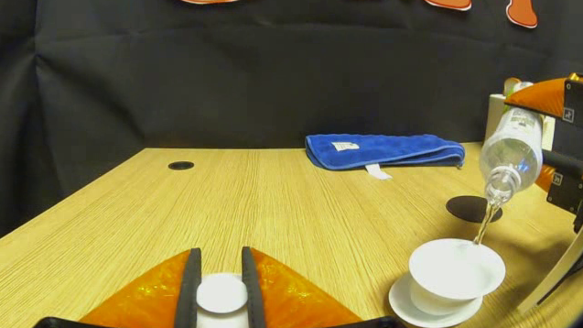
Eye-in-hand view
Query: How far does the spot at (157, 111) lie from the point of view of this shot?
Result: 61.4 centimeters
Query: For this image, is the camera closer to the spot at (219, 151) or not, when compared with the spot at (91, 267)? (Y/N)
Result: N
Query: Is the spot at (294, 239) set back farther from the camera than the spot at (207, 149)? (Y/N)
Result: N
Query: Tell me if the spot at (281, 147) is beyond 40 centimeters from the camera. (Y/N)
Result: Y
